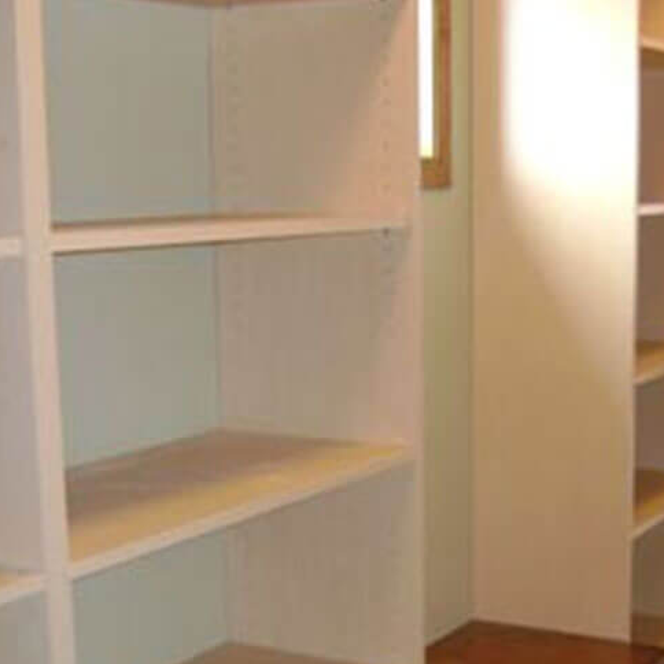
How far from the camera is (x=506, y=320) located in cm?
363

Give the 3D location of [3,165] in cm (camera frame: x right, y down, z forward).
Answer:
(-35, -18, 171)

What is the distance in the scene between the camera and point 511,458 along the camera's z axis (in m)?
3.65

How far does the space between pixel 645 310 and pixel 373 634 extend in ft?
6.25

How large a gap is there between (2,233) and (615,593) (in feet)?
7.15

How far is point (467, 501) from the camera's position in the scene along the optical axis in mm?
3674

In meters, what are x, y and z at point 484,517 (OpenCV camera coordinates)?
(0.37, 0.44, 3.68)

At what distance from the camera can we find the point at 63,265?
7.75 ft

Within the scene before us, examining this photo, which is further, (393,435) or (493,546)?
(493,546)

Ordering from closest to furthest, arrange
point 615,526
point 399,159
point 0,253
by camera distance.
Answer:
1. point 0,253
2. point 399,159
3. point 615,526

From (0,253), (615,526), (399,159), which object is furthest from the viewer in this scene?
(615,526)

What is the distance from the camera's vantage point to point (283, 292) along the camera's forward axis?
262 centimetres

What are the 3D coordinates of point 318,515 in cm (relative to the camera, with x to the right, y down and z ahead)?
(-2, 31, 263)

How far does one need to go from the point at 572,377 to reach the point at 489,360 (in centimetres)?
22

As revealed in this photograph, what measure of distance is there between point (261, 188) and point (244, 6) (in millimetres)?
299

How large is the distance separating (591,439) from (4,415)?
79.7 inches

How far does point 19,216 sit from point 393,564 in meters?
1.08

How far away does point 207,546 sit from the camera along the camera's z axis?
8.73 ft

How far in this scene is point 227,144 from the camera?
2644 mm

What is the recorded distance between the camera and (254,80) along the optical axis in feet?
8.58

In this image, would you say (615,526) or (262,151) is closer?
(262,151)

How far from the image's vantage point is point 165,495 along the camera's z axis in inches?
85.6
